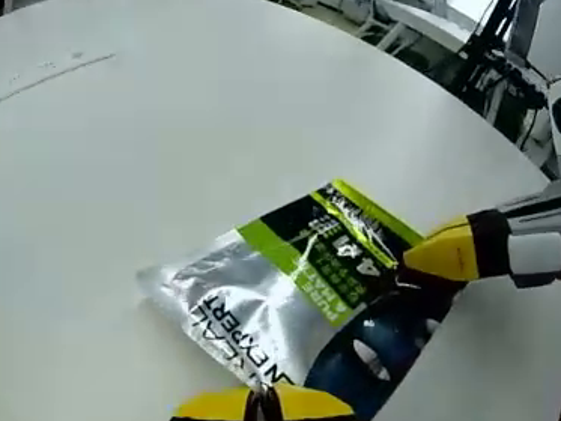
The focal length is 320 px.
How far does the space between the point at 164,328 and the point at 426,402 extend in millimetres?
140

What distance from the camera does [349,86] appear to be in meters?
0.352

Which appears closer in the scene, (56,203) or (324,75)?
(56,203)

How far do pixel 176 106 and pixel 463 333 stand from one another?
27.3 centimetres

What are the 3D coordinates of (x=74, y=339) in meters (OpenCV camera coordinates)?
(-0.095, 0.057, 0.115)

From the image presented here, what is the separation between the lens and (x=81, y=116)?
21.9 centimetres

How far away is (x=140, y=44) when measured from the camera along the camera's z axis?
332 mm

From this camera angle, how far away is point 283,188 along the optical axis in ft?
0.686

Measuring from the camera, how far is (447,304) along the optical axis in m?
0.169

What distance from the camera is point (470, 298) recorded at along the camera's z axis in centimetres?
18.5

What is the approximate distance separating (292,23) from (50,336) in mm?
574

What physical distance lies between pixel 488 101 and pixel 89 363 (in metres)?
1.919

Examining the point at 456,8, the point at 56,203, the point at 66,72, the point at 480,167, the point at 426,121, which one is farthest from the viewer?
the point at 456,8

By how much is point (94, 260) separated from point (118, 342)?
0.154ft

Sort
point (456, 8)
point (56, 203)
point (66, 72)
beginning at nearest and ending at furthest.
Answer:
point (56, 203), point (66, 72), point (456, 8)

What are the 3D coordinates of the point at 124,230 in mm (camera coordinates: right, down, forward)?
(-86, 10, 160)

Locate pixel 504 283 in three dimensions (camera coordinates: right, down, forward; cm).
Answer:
(18.1, 5.2, 20.5)

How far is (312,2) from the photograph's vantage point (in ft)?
12.637

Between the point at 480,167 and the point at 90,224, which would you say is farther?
the point at 480,167

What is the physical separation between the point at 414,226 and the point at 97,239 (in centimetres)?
20.7

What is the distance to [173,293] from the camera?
0.134 meters

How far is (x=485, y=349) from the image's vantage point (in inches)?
6.34

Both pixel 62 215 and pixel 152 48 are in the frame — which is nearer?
pixel 62 215
